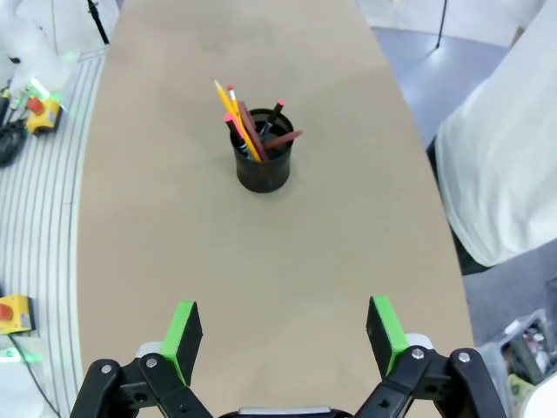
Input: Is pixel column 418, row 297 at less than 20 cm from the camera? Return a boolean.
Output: false
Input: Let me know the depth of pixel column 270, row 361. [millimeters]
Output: 395 mm
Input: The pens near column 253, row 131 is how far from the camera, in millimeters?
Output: 406 mm
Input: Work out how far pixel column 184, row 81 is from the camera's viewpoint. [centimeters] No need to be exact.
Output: 54 cm
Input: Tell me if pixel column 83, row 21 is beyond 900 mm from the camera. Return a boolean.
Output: true
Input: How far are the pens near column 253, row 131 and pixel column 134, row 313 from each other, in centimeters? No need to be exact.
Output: 31 cm
